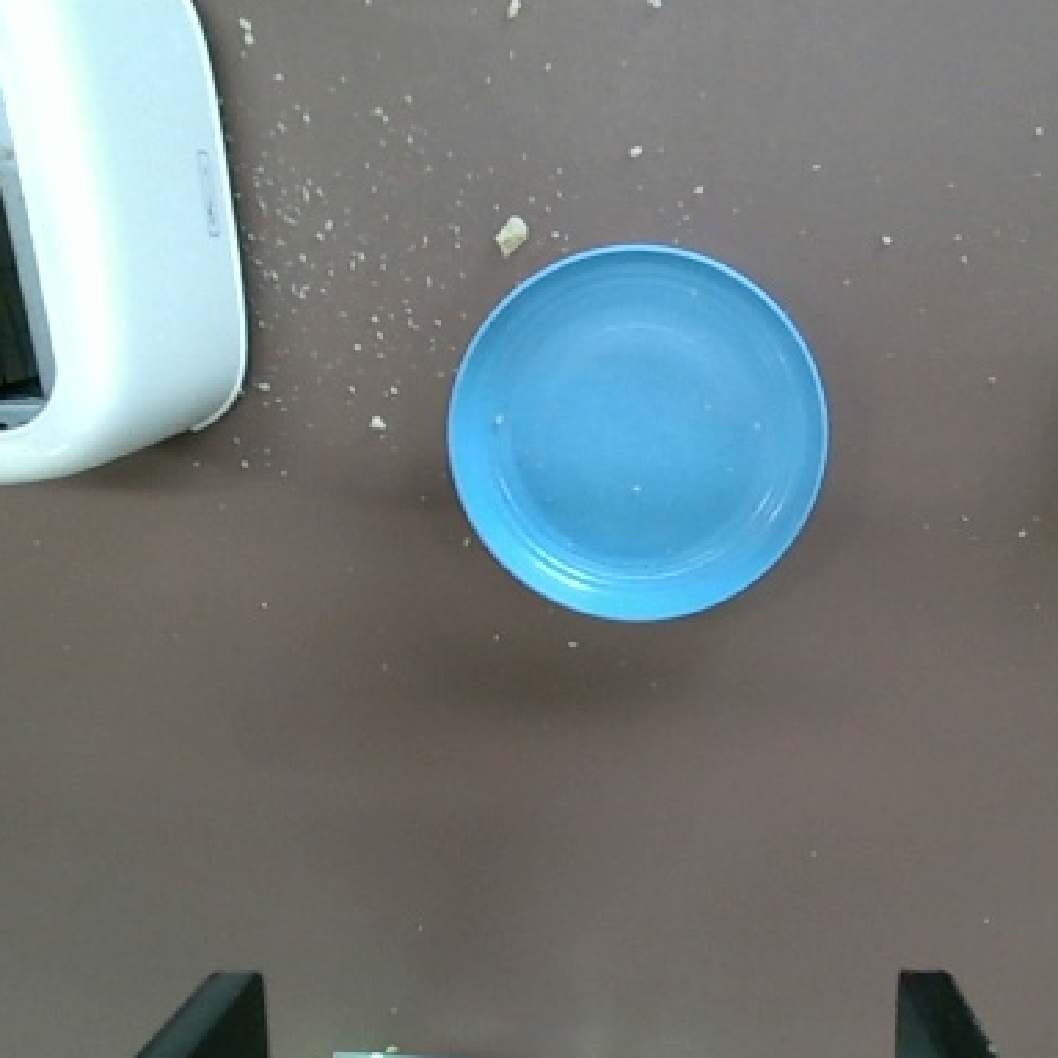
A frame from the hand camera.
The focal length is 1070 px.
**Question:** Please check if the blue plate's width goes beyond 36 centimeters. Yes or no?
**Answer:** No

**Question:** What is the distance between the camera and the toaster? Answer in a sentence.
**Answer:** It's roughly 36.7 centimeters from the lens.

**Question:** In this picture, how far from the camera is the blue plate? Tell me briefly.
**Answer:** Close to 56.9 centimeters.

